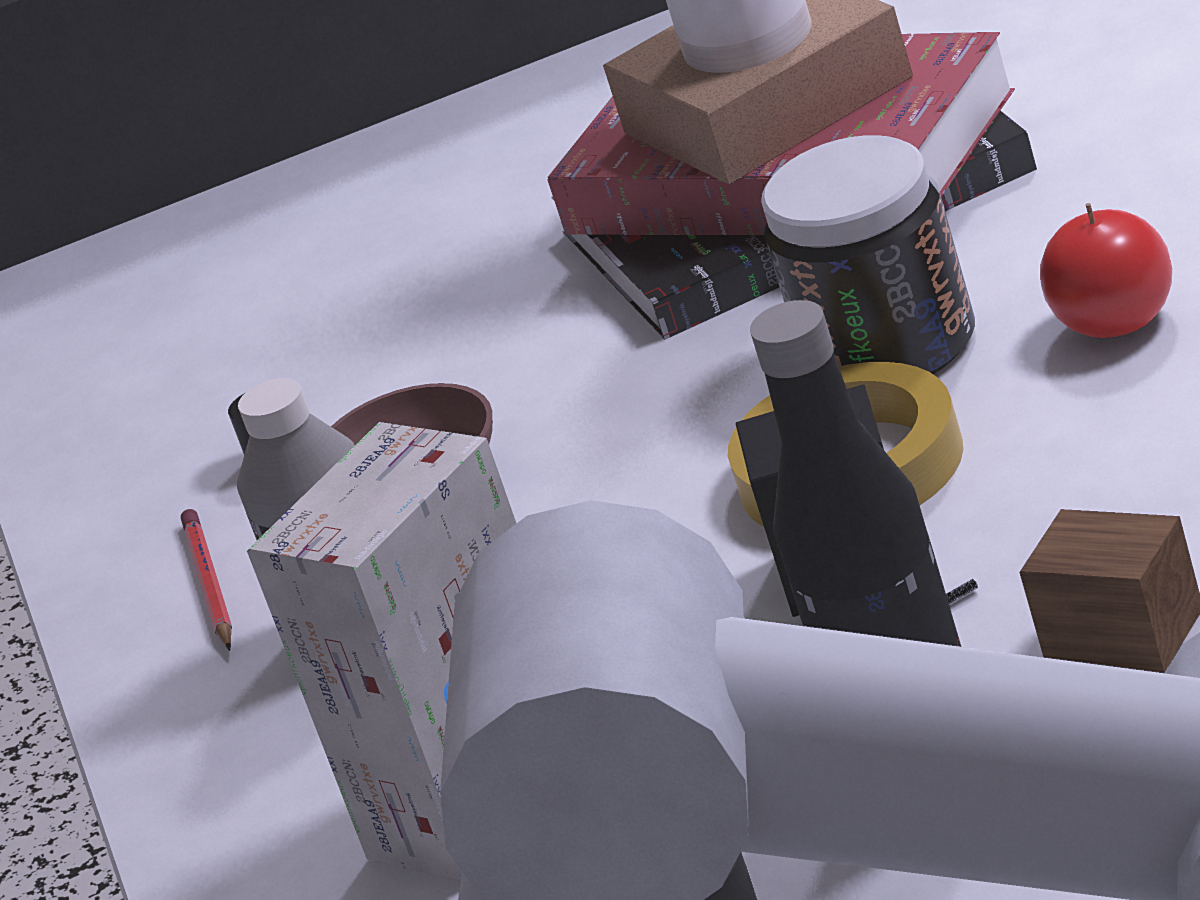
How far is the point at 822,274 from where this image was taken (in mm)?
2172

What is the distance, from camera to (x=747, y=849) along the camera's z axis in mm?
1502

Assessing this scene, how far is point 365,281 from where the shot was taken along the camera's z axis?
2.446m

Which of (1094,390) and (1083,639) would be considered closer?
(1083,639)

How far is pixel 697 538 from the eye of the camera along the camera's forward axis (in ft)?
5.010

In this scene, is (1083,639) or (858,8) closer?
(1083,639)

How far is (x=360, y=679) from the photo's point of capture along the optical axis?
192.8 centimetres

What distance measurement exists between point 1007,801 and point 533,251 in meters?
0.976

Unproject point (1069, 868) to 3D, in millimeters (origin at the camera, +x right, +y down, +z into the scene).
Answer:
(153, 136, 1500)

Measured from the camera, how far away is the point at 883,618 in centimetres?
186.8

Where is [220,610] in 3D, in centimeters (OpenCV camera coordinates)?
(-18.1, 7.6, 219.6)

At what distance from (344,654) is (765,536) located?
281 millimetres

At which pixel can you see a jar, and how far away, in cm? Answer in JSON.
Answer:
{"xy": [870, 251], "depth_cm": 216.2}

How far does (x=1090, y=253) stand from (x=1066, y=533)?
22.5 cm

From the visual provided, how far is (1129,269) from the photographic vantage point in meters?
2.156

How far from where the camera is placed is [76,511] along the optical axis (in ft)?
7.643

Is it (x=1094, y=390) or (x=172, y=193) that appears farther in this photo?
(x=172, y=193)

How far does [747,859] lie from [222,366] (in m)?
0.588
